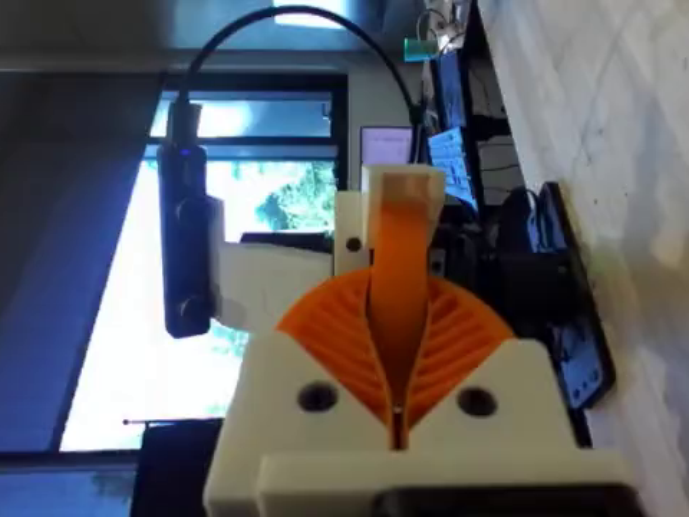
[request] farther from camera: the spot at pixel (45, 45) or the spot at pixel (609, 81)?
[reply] My answer is the spot at pixel (45, 45).
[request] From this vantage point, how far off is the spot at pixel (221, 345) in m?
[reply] It's about 2.48 metres away.
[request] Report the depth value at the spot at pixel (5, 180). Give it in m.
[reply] That's 2.82 metres.
